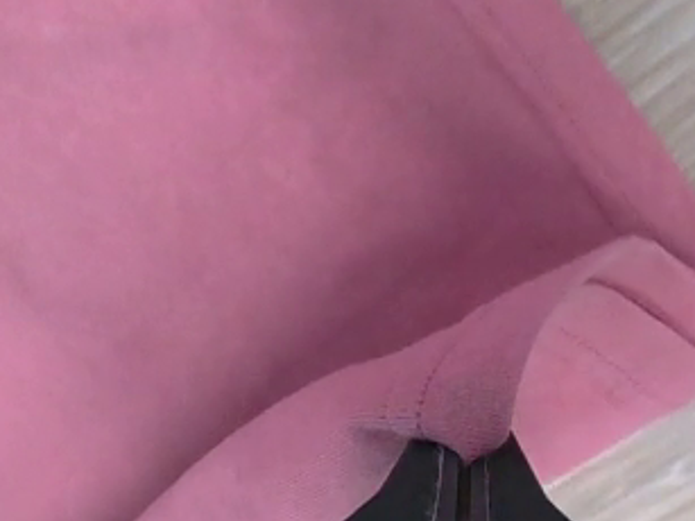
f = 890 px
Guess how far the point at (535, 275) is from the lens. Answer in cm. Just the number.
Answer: 20.9
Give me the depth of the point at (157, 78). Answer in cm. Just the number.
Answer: 23.2
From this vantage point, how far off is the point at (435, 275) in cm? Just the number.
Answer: 22.2
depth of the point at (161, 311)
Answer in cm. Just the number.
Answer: 25.1
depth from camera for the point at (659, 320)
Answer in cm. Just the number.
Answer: 19.9
